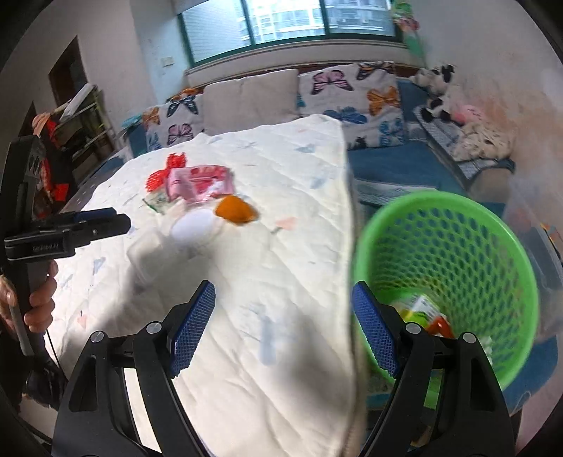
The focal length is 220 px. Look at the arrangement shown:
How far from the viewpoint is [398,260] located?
320 millimetres

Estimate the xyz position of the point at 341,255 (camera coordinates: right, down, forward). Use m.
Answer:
(0.060, 0.030, 0.217)

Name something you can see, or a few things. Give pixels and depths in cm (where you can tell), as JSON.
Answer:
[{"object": "bottle", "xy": [194, 225], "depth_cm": 29.7}, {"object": "green mesh basket", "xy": [453, 225]}]

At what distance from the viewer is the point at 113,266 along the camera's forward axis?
26.8cm

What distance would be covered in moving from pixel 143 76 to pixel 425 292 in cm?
207.2

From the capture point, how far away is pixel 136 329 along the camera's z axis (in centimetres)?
18.6

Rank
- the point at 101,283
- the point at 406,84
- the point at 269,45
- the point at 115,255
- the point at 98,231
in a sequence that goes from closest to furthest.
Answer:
the point at 98,231
the point at 101,283
the point at 115,255
the point at 406,84
the point at 269,45

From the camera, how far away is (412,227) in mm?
271

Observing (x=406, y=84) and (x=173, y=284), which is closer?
(x=173, y=284)

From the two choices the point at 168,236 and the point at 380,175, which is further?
the point at 380,175

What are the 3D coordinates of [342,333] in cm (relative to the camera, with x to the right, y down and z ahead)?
(4.9, 8.8, 16.0)

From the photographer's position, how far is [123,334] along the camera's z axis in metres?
0.182

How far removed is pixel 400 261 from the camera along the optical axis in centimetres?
32.4

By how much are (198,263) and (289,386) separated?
0.564 feet

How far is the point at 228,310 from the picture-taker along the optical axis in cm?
19.4

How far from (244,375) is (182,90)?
2.207m

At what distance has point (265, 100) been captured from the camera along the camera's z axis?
1008 mm

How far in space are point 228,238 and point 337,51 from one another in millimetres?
1891
